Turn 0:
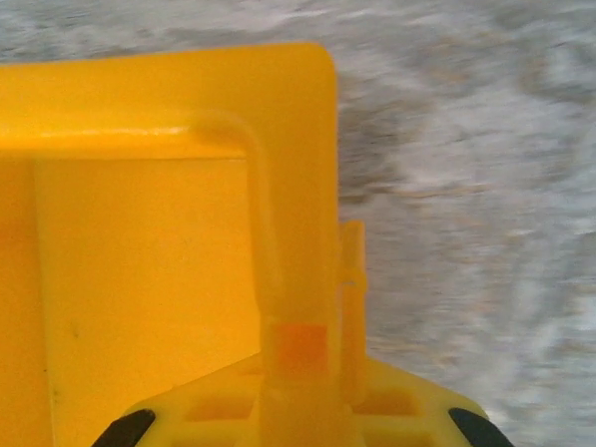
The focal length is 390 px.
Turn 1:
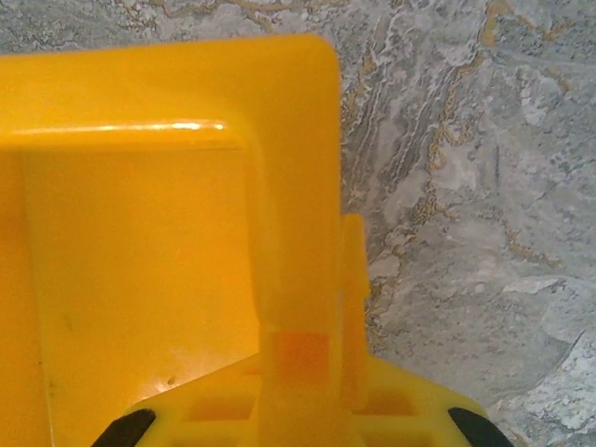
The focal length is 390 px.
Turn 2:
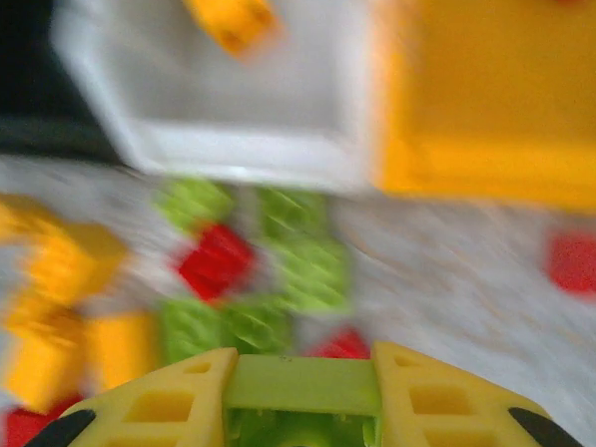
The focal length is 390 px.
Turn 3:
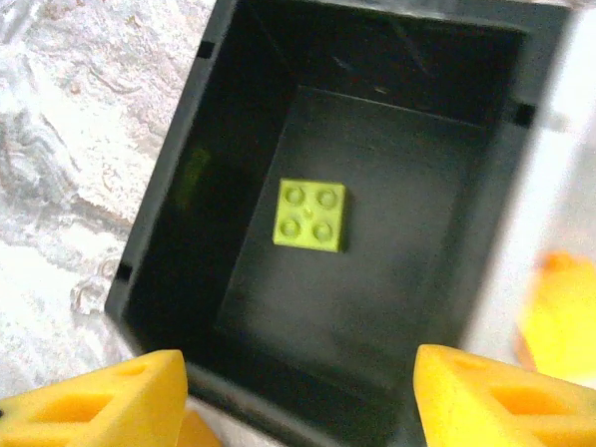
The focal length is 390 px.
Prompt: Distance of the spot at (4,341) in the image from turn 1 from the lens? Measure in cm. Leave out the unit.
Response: 13.0

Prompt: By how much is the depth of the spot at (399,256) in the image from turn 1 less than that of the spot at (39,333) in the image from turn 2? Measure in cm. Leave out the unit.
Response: 9.6

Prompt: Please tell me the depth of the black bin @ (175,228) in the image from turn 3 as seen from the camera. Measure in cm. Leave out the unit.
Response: 15.6

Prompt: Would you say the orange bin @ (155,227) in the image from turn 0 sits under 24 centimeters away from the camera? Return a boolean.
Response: true

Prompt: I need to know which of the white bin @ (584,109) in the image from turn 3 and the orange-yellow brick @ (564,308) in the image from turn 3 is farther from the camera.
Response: orange-yellow brick

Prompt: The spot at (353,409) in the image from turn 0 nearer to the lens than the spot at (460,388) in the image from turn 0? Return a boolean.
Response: true

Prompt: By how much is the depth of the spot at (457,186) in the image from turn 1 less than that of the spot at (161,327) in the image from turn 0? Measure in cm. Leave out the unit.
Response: 2.6

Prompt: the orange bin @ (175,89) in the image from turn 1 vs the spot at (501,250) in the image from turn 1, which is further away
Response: spot at (501,250) in the image from turn 1

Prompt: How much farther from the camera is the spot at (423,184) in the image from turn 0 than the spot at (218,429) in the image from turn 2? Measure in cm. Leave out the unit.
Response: 6.0

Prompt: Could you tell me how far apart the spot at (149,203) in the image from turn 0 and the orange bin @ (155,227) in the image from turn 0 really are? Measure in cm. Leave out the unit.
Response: 0.9

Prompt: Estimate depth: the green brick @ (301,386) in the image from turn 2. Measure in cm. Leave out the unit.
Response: 7.7

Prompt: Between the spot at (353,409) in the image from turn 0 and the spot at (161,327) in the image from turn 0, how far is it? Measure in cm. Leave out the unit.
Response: 8.9

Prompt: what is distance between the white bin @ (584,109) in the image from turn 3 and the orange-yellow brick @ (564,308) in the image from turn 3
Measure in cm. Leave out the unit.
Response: 7.1

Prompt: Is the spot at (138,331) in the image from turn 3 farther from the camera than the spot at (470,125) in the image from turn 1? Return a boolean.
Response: true

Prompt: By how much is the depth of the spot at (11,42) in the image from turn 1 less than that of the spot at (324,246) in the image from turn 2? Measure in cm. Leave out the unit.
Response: 5.7

